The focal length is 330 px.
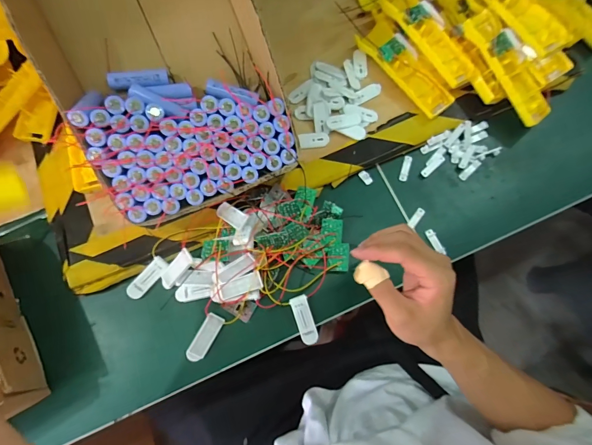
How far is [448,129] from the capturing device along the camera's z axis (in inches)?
18.01

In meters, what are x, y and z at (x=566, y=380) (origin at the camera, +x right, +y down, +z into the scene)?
(0.921, 0.538, 1.109)

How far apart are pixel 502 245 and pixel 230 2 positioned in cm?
109.4

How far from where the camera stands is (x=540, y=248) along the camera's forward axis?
105.6 cm

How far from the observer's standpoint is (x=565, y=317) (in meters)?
1.09

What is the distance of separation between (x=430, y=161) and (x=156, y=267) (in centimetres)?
38.6

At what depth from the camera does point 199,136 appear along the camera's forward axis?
364 millimetres

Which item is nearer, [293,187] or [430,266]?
[430,266]

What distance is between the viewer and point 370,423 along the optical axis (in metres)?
0.47

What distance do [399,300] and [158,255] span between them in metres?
0.29

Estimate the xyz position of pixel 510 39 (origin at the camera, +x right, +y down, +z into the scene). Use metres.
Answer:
(0.273, -0.233, 0.425)

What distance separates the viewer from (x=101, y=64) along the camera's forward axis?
396mm

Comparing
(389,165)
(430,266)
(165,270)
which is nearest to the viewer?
(430,266)

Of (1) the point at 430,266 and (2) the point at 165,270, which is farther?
(2) the point at 165,270

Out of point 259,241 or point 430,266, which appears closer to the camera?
point 430,266

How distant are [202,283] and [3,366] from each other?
0.20 meters

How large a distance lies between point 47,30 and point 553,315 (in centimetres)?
146.4

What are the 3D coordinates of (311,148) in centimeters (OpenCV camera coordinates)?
(2.1, -10.0, 45.5)

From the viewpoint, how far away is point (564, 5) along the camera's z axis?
1.604ft

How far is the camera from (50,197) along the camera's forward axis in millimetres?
445

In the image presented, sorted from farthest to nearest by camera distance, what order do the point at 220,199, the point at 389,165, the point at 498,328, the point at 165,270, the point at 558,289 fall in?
the point at 498,328 → the point at 558,289 → the point at 389,165 → the point at 165,270 → the point at 220,199

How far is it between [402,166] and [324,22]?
260mm

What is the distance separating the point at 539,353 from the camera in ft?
3.69
